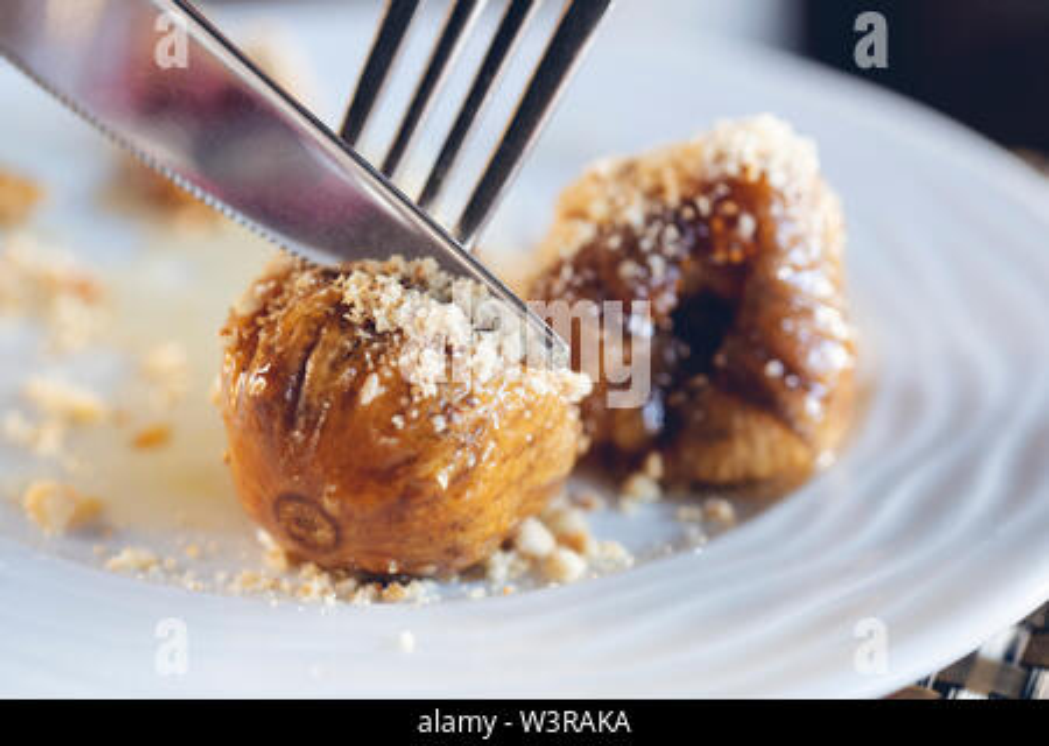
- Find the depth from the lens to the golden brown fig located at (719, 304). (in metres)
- 0.21m.
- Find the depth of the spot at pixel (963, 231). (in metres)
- 0.25m.
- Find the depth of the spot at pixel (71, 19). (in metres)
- 0.18m.
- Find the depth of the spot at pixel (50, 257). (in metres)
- 0.25m.
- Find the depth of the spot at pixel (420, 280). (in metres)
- 0.19m.
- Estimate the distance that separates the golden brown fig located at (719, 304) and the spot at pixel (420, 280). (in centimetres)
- 4cm.
